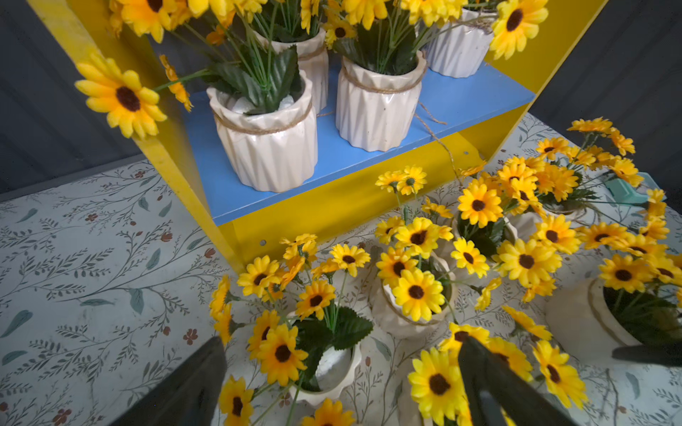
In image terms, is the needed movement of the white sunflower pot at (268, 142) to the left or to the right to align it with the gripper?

Right

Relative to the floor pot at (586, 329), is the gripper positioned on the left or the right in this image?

Left

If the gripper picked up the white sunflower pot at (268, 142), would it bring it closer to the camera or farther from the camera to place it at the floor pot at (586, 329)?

Farther

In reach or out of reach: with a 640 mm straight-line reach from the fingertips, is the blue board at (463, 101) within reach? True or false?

True

